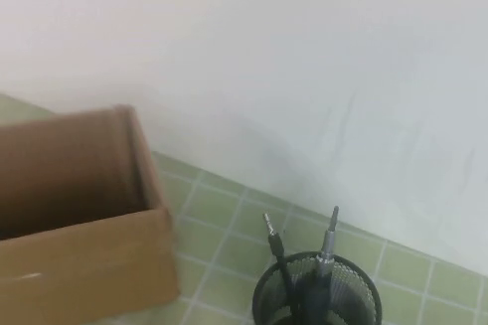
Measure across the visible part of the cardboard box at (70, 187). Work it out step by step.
Physical size: about 16.8 cm
Endpoints: (59, 116), (91, 320)
Size in the image = sqrt((91 - 59)^2 + (320 - 116)^2) = 206 px
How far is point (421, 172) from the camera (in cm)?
49.7
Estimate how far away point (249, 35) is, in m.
0.471
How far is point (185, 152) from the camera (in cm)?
62.0
